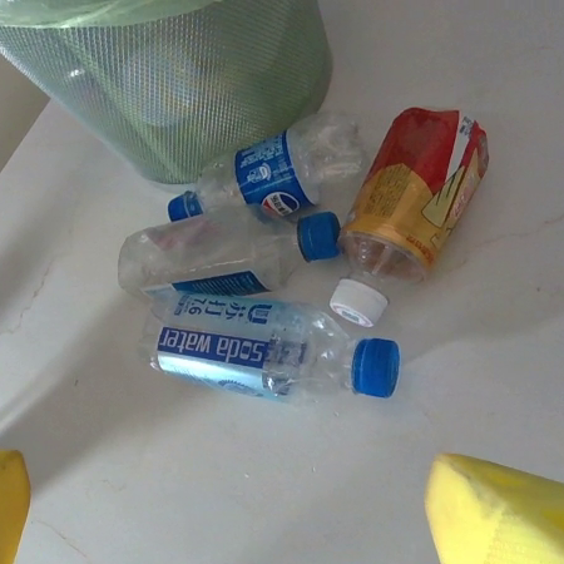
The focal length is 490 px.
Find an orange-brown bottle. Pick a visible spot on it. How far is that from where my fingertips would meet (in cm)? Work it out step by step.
Where the fingertips would meet: at (227, 476), depth: about 9.4 cm
Orange-brown bottle: at (430, 166), depth: about 27.8 cm
Ahead = object depth - fingertip depth = 27.8 - 9.4 = 18.4 cm
Right of the fingertips: about 11.8 cm
Down from the fingertips: about -11.0 cm
Total distance = sqrt(ahead^2 + right^2 + down^2) = sqrt(18.4^2 + 11.8^2 + (-11.0)^2) = 24.5 cm
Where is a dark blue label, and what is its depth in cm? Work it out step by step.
Position in the image: (263, 166)
Opposite edges: (256, 145), (283, 215)
Apparent size = sqrt((283 - 256)^2 + (215 - 145)^2) = 75 px
Physical size: about 5.3 cm
Depth = focal length * physical size / apparent size = 490 * 5.3 / 75 = 34.6 cm
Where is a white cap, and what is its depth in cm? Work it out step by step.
Position in the image: (361, 303)
Opposite edges: (334, 291), (381, 314)
Apparent size = sqrt((381 - 334)^2 + (314 - 291)^2) = 52 px
Physical size: about 3.0 cm
Depth = focal length * physical size / apparent size = 490 * 3.0 / 52 = 28.3 cm
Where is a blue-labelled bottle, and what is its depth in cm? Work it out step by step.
Position in the image: (275, 350)
Opposite edges: (144, 334), (398, 364)
Apparent size = sqrt((398 - 144)^2 + (364 - 334)^2) = 256 px
Physical size: about 15.8 cm
Depth = focal length * physical size / apparent size = 490 * 15.8 / 256 = 30.2 cm
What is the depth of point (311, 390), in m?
0.316
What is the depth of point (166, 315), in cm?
32.6
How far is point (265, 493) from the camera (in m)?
0.305
